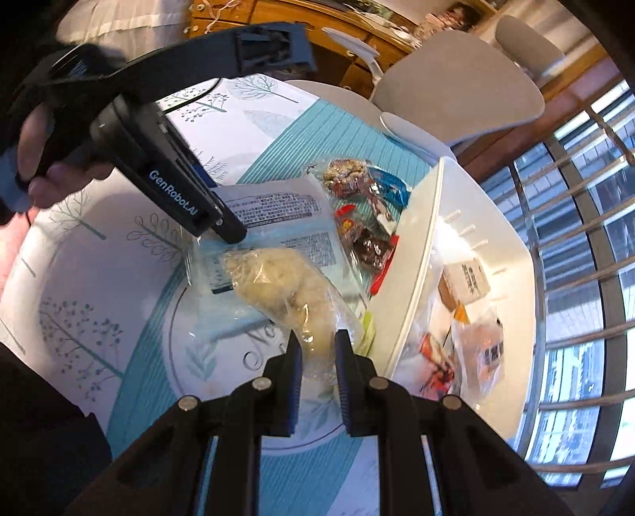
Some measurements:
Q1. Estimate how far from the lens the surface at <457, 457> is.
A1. 4.2 centimetres.

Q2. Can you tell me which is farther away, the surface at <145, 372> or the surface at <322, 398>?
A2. The surface at <322, 398>.

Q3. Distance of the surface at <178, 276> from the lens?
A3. 19.0 centimetres.

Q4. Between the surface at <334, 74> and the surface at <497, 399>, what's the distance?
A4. 128.8 centimetres.

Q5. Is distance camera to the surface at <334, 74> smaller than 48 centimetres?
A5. No.

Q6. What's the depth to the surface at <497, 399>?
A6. 22.9 centimetres.

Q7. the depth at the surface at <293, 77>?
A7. 104.0 centimetres.

